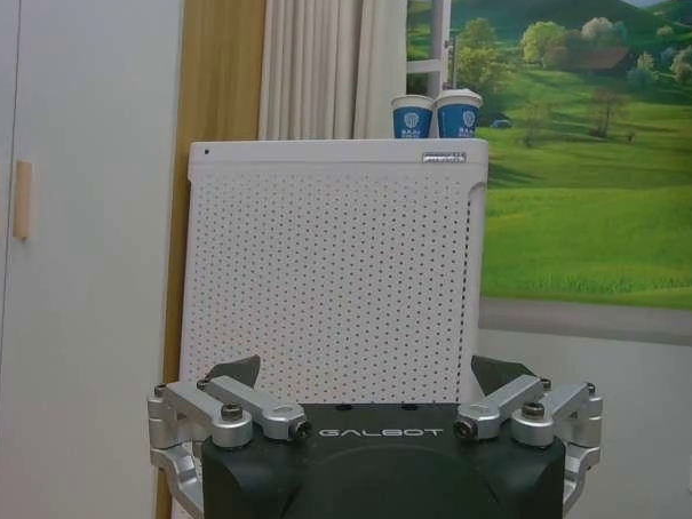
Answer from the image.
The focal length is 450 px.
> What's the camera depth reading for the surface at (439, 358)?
about 73.9 centimetres
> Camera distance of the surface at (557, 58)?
about 114.1 centimetres
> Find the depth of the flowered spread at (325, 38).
not in view
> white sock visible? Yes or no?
no
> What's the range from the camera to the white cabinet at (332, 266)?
about 78.6 centimetres
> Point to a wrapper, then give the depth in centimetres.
no wrapper visible
